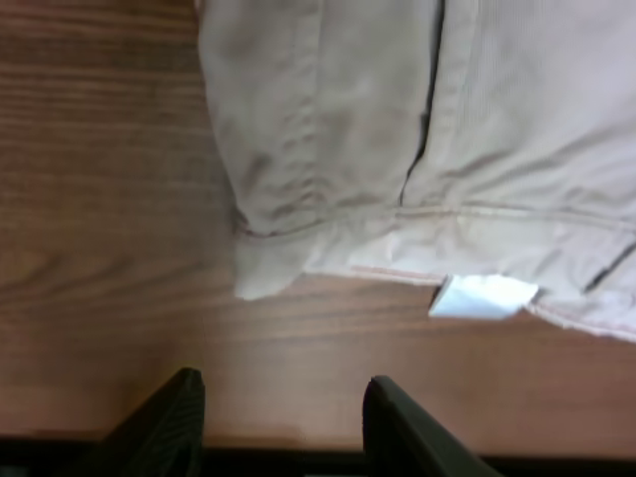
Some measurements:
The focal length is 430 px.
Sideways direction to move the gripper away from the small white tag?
left
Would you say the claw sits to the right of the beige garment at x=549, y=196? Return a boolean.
false
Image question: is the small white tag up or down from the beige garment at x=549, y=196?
down
